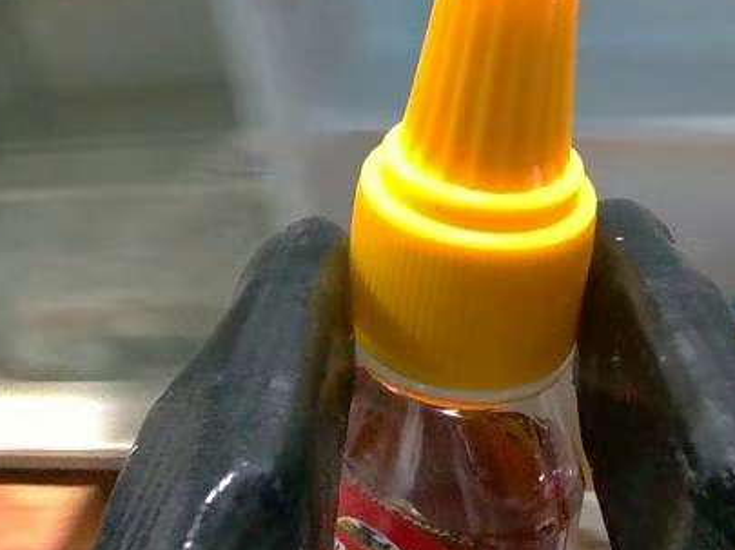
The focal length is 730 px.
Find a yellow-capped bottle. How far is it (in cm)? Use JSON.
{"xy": [472, 227], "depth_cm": 7.3}
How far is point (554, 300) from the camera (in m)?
0.079
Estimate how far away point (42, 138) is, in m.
0.772
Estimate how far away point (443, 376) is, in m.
0.082
